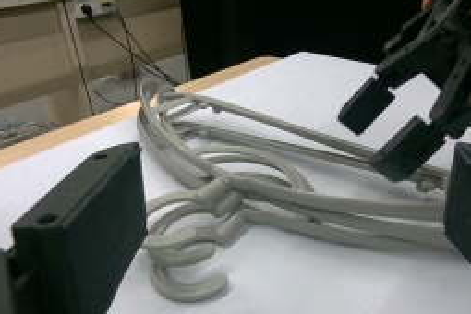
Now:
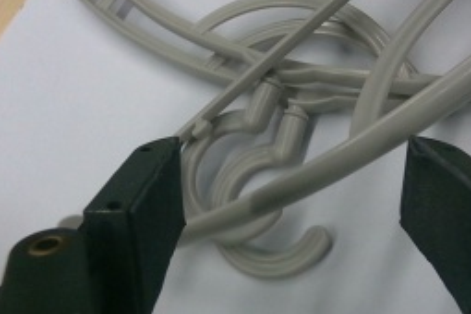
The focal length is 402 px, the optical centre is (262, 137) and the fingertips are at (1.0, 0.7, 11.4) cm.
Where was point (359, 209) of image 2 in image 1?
[256, 269]
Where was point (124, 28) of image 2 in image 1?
[159, 156]
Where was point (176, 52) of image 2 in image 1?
[184, 173]
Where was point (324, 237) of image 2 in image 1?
[224, 280]
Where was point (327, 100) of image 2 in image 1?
[261, 212]
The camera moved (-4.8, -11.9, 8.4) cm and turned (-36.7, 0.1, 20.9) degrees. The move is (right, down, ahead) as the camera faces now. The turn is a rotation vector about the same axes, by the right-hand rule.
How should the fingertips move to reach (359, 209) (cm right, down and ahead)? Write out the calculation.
Same point in image 1: (256, 269)
Lens distortion: small
Without the rotation = (256, 269) rotated by (36.7, -0.1, -20.9) degrees = (255, 2)
Disparity in y = 2 - 209 = -207 px
Pixels from centre = 2 - 137 = -135 px
Depth = (focal length · move down - pixels from centre · move ahead) / disparity = (402 · (-11.9) - (-135) · 8.4) / (-207) = (-4783.8 - (-1134)) / (-207) = -3649.8 / (-207) = 17.6 cm
Right of the camera = (x - centre x) · depth / focal length = (359 - 262) · 17.6 / 402 = 4.2 cm
Down from the camera = (y - centre y) · depth / focal length = (209 - 137) · 17.6 / 402 = 3.2 cm
Offset = (right, down, depth) - fingertips = (4.2, 3.2, 17.6) - (1.0, 0.7, 11.4) = (3.2, 2.5, 6.2) cm
Is that point where the fingertips would close? no
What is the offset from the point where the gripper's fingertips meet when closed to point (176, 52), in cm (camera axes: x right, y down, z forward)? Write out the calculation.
Same point in image 1: (184, 173)
Lens distortion: small
Without the rotation = (184, 173) rotated by (36.7, -0.1, -20.9) degrees = (141, -70)
Disparity in y = -70 - 52 = -122 px
Pixels from centre = -70 - 137 = -207 px
Depth = (focal length · move down - pixels from centre · move ahead) / disparity = (402 · (-11.9) - (-207) · 8.4) / (-122) = (-4783.8 - (-1738.8)) / (-122) = -3045 / (-122) = 25.0 cm
Right of the camera = (x - centre x) · depth / focal length = (176 - 262) · 25.0 / 402 = -5.3 cm
Down from the camera = (y - centre y) · depth / focal length = (52 - 137) · 25.0 / 402 = -5.3 cm
Offset = (right, down, depth) - fingertips = (-5.3, -5.3, 25.0) - (1.0, 0.7, 11.4) = (-6.3, -6.0, 13.6) cm
Is that point where the fingertips would close? no
